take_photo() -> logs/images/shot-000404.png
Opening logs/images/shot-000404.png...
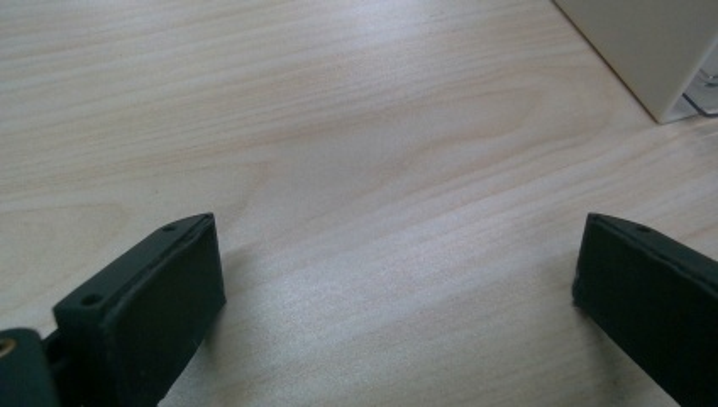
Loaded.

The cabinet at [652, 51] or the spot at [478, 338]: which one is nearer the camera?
The spot at [478, 338]
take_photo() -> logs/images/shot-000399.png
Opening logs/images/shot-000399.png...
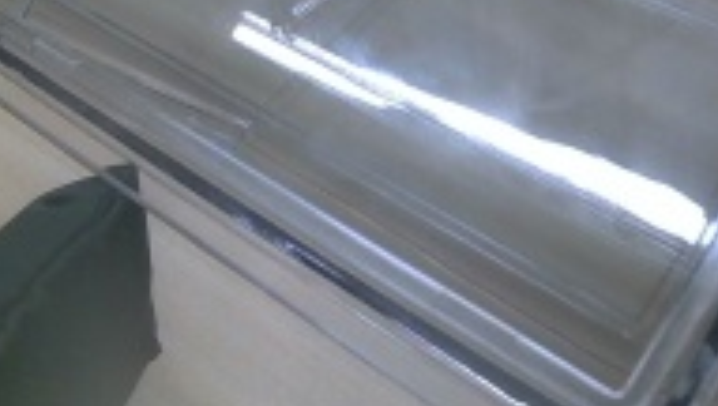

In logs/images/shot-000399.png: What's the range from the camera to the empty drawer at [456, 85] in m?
0.229 meters
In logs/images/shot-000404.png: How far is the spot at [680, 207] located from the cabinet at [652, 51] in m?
0.066 meters
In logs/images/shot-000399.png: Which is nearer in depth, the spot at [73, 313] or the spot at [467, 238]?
The spot at [73, 313]
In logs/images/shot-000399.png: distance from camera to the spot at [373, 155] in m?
0.220 meters
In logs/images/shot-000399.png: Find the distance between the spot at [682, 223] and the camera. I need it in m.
0.196 meters
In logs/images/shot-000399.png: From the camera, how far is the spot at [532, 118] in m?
0.219 meters
